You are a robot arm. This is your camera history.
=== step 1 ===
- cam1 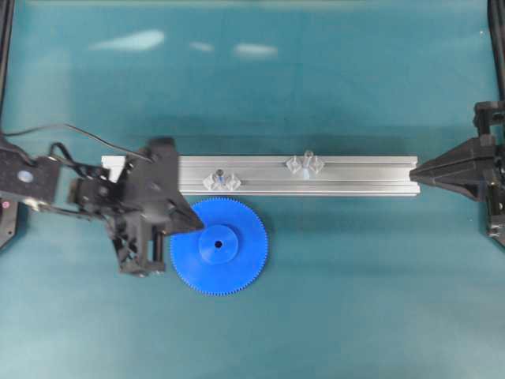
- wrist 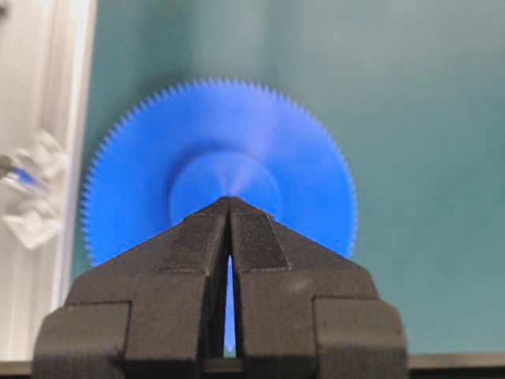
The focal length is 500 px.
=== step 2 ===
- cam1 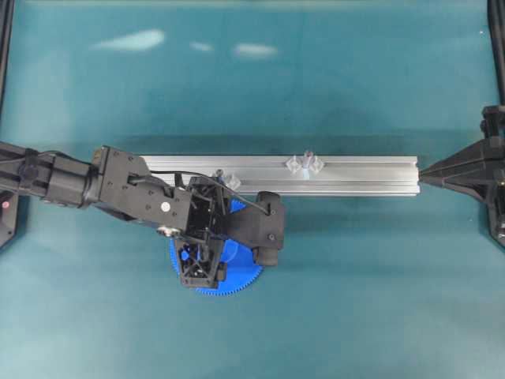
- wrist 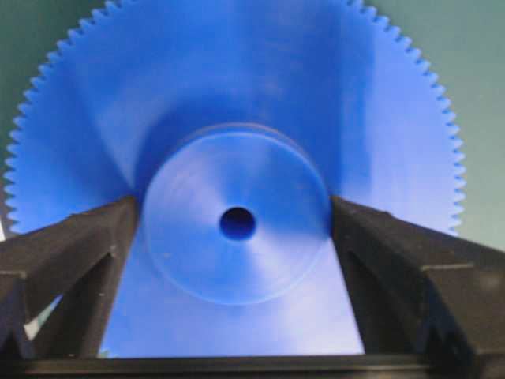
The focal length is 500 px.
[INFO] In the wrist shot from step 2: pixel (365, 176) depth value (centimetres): 18
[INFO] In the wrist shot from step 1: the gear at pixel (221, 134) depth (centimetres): 30
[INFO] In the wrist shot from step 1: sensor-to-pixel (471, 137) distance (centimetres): 34
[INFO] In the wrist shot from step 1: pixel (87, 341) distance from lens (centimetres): 8
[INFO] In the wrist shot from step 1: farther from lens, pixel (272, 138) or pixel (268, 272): pixel (272, 138)
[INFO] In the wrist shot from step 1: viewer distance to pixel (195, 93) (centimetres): 31
